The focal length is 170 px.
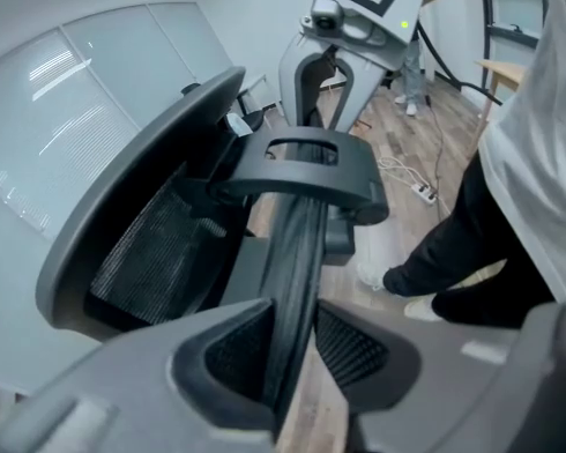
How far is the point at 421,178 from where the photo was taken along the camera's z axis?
110.5 centimetres

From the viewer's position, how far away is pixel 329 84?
8.550 feet

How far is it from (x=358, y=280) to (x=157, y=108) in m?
2.376

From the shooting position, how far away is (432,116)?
53.65 inches

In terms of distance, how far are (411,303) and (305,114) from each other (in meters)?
1.041

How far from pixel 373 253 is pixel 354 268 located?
158mm

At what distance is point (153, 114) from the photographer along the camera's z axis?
4.335 feet

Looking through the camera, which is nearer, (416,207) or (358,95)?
(358,95)

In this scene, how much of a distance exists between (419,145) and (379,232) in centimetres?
101.1

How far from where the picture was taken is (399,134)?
142.5 centimetres

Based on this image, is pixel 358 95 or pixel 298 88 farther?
pixel 298 88

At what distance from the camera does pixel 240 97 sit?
186.6 centimetres

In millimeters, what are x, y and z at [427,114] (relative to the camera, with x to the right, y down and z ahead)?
(1641, -1237, 1396)

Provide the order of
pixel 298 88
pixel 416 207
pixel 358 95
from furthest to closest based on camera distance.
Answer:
pixel 416 207, pixel 298 88, pixel 358 95

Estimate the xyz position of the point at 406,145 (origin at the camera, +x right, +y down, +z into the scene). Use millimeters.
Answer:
(1152, -750, 1327)

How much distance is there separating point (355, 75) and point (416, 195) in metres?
1.308

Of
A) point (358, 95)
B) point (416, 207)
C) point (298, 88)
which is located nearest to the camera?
point (358, 95)

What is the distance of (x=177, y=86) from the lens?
1504 millimetres

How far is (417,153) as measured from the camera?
123.0 cm

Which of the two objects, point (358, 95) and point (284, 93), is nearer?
point (358, 95)

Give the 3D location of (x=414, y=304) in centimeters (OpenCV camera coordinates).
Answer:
(68.3, 41.7, 74.9)

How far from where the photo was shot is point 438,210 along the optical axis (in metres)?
0.943

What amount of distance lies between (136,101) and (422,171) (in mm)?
2637
